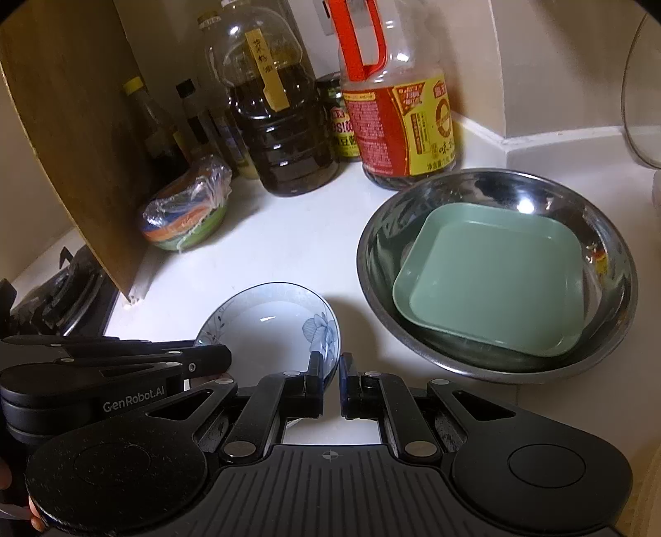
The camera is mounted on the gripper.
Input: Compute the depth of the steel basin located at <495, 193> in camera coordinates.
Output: 24.5 cm
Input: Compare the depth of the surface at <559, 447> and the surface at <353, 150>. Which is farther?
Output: The surface at <353, 150>
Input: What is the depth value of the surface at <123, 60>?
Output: 34.6 cm
